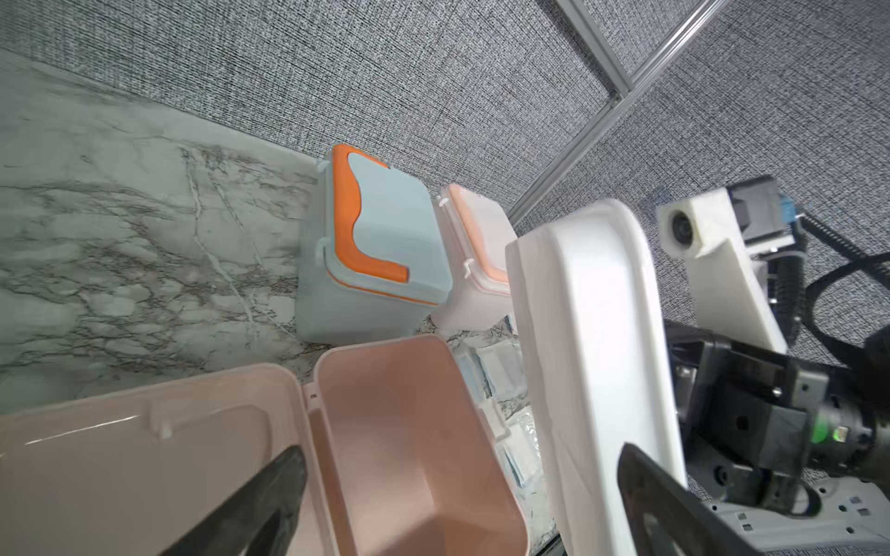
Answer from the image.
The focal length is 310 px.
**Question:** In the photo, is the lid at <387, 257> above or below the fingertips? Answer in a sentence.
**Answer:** The lid at <387, 257> appears above the fingertips in the photo.

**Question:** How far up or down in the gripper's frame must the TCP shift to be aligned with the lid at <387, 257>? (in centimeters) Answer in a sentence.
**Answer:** In the gripper's frame, the vertical correction needed to align with the lid at <387, 257> is 4.1 cm down.

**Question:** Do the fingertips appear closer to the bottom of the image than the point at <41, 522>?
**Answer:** No.

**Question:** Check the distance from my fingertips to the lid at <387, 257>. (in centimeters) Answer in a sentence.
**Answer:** From the end effector fingertips to the lid at <387, 257> it is 26.2 cm.

